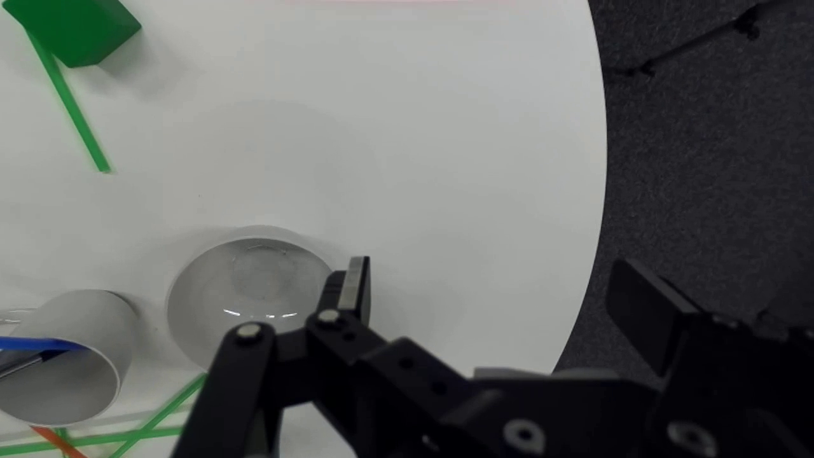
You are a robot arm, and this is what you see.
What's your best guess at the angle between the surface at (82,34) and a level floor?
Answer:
1°
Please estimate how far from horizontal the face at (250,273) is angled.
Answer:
6°
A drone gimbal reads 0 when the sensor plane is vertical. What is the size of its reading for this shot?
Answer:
62°
